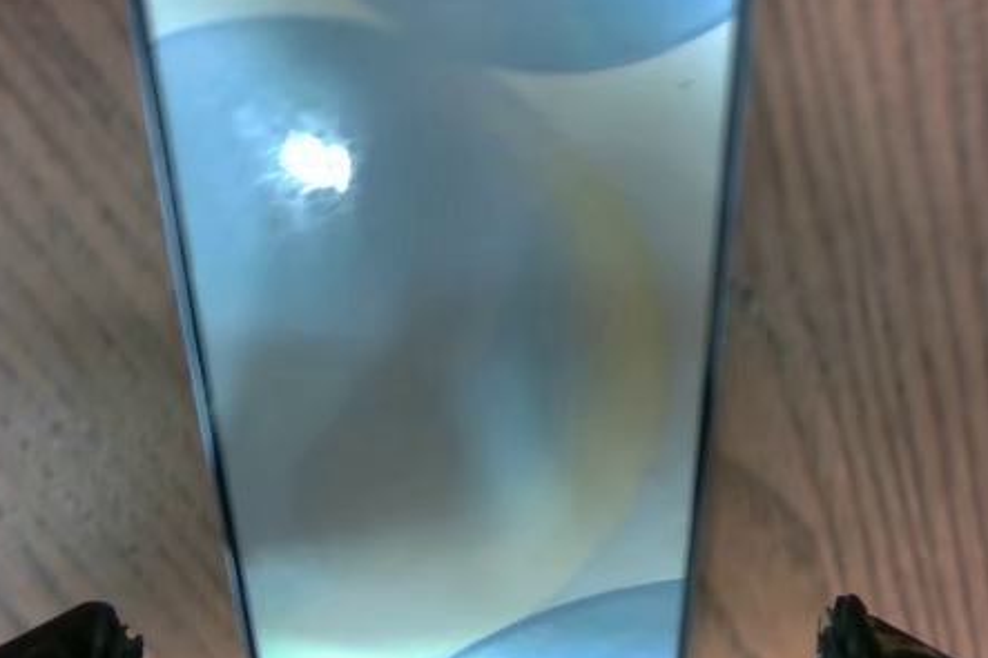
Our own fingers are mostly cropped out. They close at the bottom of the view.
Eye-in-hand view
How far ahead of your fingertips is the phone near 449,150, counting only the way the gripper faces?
~1.1 inches
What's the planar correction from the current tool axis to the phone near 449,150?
left by 0.1 inches; up by 2.3 inches
